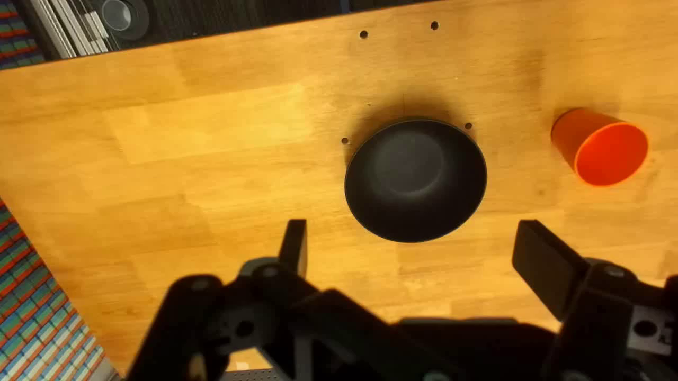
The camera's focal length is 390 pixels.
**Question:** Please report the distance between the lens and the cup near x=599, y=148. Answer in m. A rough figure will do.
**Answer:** 0.49 m

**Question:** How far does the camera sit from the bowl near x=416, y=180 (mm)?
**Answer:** 541 mm

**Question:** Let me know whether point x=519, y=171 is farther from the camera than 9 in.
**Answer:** yes

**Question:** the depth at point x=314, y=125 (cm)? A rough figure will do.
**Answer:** 51 cm

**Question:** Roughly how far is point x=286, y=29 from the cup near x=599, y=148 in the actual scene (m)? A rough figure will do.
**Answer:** 0.41 m

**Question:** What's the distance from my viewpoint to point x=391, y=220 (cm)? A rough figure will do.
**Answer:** 54 cm

